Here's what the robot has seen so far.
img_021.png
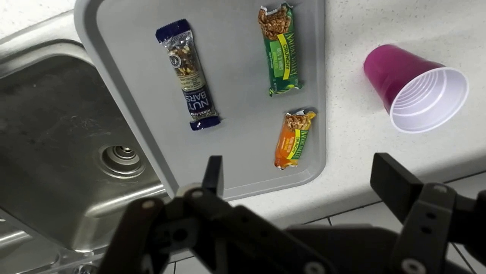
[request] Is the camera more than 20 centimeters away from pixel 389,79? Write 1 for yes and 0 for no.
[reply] 1
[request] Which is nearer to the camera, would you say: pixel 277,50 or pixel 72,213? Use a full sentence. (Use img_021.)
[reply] For pixel 277,50 versus pixel 72,213, closer to the camera is pixel 277,50.
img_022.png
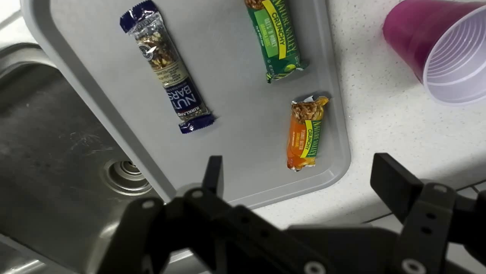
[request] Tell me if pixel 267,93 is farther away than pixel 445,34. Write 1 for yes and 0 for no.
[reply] 1
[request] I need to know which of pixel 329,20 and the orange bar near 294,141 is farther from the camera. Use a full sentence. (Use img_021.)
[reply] When pixel 329,20 and the orange bar near 294,141 are compared by camera distance, the farther is the orange bar near 294,141.
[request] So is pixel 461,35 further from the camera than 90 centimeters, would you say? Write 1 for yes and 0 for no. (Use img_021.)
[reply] 0
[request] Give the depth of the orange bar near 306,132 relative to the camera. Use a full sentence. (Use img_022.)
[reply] The orange bar near 306,132 lies at roughly 38.1 centimeters from the camera.
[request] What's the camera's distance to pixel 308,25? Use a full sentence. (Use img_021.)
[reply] The distance from the camera to pixel 308,25 is 37.4 centimeters.
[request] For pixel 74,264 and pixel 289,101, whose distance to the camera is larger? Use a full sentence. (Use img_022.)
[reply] Of pixel 74,264 and pixel 289,101, the camera is farther from pixel 74,264.
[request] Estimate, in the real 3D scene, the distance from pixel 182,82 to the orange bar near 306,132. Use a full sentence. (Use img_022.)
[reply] distance from pixel 182,82 to the orange bar near 306,132 is roughly 17.6 centimeters
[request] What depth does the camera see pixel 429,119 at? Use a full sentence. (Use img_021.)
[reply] The distance between the lens and pixel 429,119 is 36.4 centimeters.
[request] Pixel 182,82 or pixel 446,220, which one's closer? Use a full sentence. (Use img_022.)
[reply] Measured from the camera, the closer of pixel 446,220 and pixel 182,82 is pixel 446,220.
